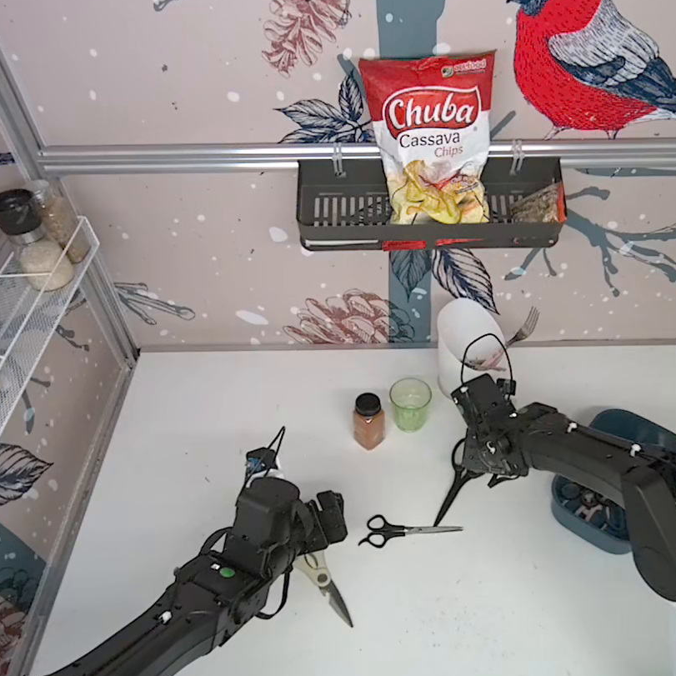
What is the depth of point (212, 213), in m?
1.062
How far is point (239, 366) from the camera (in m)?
1.229
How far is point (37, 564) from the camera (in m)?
0.968
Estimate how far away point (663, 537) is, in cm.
54.7
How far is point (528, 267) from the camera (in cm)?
116.6
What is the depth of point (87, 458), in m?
1.126
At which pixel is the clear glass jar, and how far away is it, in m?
(59, 216), 0.863 m
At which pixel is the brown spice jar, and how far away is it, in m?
(369, 413), 1.005 m
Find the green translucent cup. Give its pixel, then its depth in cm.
(410, 398), 109.0 cm
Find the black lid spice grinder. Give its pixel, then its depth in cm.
(17, 214), 78.7 cm
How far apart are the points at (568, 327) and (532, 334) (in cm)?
23.4
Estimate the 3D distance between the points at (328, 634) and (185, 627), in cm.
38.0
